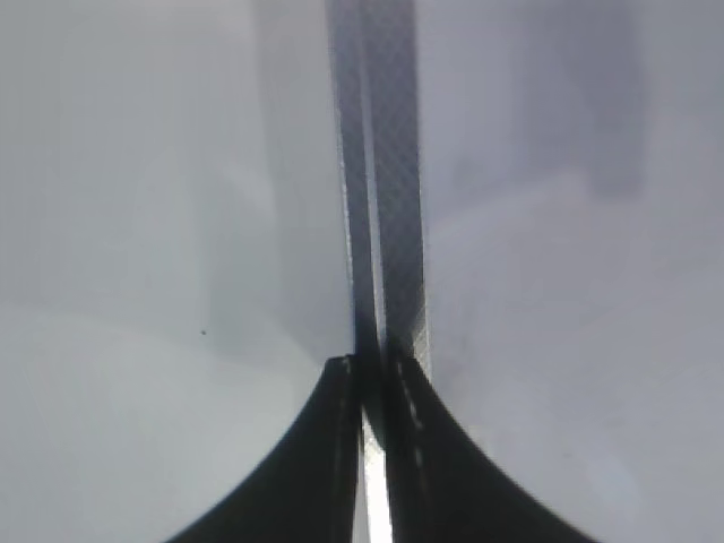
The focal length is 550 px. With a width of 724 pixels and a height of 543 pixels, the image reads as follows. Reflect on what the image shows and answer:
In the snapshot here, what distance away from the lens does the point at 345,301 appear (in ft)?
0.395

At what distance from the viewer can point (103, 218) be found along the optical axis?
114mm

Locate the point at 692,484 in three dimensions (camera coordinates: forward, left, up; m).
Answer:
(0.126, -0.074, -0.052)

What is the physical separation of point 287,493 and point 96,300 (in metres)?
0.070

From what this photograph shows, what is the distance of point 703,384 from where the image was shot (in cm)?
12.1

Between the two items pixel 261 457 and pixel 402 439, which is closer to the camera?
pixel 402 439

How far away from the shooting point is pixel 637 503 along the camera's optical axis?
0.128 metres

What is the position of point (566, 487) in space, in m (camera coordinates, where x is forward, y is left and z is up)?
(0.127, -0.046, -0.053)

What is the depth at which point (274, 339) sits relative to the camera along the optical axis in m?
0.122

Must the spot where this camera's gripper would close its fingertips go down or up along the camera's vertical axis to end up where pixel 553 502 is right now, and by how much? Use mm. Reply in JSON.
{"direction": "down", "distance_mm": 22}

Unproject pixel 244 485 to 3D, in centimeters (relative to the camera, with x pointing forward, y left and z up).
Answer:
(7.3, 1.5, -3.0)

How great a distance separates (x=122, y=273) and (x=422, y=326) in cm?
6.4

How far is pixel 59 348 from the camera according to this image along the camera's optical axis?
12.1 cm

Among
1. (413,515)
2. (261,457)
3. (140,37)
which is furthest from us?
(261,457)

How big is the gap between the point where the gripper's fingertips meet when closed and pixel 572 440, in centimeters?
4.5

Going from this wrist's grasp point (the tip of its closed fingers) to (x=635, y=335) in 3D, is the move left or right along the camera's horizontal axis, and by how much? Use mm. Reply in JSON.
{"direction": "right", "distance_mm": 55}

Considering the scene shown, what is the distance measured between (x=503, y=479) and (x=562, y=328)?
0.169 feet

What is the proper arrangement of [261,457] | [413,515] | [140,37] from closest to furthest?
[413,515], [140,37], [261,457]

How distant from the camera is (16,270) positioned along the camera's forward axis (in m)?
0.117

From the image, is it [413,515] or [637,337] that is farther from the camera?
[637,337]

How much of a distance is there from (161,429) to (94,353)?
22 millimetres

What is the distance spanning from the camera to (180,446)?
12.6cm

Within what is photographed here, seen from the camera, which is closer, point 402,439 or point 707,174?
point 402,439

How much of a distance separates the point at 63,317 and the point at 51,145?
0.036 meters

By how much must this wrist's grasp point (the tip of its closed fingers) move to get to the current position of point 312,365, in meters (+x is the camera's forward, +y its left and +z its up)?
(0.004, 0.014, 0.010)

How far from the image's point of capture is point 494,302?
0.118 m

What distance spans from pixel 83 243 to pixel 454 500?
0.292 feet
